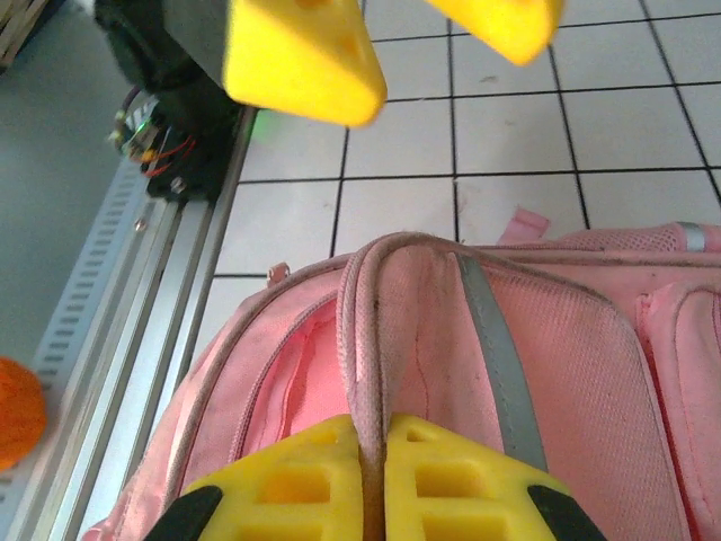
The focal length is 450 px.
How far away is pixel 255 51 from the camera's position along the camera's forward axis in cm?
9.6

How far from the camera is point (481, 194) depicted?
37.1 cm

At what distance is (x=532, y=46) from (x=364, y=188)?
0.856 feet

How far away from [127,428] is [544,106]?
439 mm

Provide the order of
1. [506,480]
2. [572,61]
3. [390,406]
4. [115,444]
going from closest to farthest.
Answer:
[506,480] → [390,406] → [115,444] → [572,61]

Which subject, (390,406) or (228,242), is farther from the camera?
(228,242)

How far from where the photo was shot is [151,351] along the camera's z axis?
34.1 cm

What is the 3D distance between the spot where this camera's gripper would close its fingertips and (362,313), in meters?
0.026

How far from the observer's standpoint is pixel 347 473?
66mm

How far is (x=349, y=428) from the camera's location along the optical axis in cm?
8.2

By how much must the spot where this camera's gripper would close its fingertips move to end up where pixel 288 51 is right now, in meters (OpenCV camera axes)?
(-0.017, -0.082, 0.001)

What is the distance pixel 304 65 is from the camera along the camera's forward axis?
9.7cm

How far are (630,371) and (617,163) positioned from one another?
0.254 metres

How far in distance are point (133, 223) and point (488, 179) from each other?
0.320 m

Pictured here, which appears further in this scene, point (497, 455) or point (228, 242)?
point (228, 242)

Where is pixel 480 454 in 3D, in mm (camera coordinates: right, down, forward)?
(19, 29, 71)

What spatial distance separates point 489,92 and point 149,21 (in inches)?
11.83

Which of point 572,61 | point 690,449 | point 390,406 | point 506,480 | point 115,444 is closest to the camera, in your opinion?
point 506,480

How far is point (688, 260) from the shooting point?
0.222 m

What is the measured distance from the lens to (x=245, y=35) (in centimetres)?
9.3

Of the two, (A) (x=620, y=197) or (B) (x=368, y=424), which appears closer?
(B) (x=368, y=424)

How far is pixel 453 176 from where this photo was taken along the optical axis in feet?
1.266

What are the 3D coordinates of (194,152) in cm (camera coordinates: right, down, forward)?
(-15.9, -11.7, 42.4)

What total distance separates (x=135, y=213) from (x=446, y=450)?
415 mm

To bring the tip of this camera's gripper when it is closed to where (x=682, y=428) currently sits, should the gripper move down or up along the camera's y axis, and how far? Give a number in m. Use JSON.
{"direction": "down", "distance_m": 0.026}

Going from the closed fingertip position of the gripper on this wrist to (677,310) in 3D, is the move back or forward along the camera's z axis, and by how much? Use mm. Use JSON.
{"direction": "forward", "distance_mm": 103}

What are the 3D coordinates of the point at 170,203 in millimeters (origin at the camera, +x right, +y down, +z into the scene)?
(-176, -67, 413)
